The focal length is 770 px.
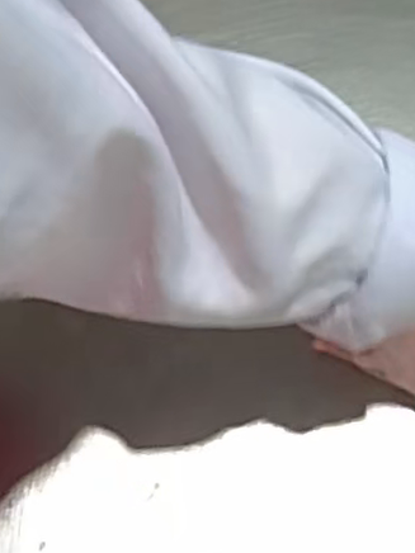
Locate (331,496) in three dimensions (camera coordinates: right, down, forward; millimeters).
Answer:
(83, 141, 552)

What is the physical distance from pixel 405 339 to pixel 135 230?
250mm

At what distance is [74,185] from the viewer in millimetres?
274

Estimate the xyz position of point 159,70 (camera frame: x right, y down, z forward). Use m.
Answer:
(-0.018, -0.075, 0.276)

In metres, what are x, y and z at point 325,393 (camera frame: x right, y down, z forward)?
(0.083, 0.079, 0.566)

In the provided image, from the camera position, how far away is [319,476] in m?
0.56

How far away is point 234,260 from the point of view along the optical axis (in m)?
0.34

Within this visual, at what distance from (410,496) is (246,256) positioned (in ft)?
0.92

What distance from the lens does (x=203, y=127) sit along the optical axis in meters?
0.29

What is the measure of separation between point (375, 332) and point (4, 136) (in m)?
0.24

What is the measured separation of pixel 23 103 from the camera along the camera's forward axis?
0.24m

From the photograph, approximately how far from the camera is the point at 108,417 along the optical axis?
568 millimetres

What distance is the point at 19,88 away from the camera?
0.24 meters

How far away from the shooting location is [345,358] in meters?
0.56

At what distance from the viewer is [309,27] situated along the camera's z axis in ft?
2.29
